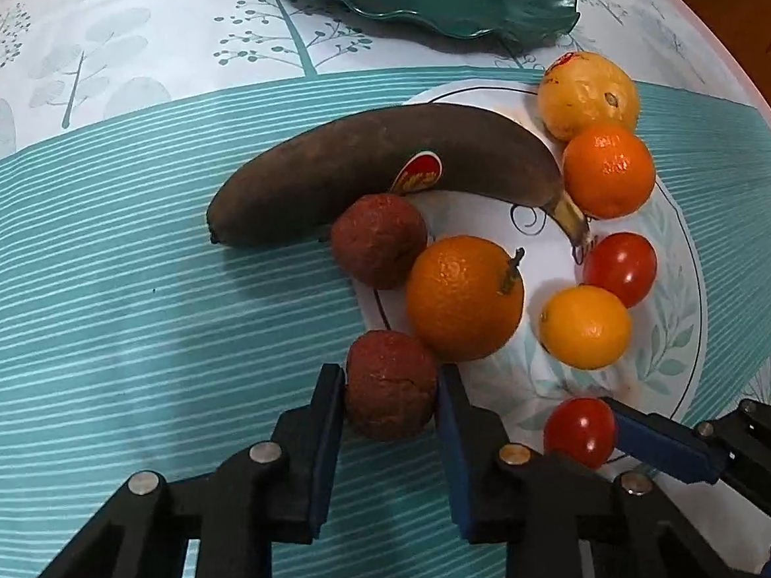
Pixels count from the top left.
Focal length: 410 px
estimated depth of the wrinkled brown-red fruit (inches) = 4.0
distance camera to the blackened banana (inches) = 5.2
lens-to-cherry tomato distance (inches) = 4.5
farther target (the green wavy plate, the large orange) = green wavy plate
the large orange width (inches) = 1.4
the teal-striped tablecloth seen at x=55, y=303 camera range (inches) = 4.6
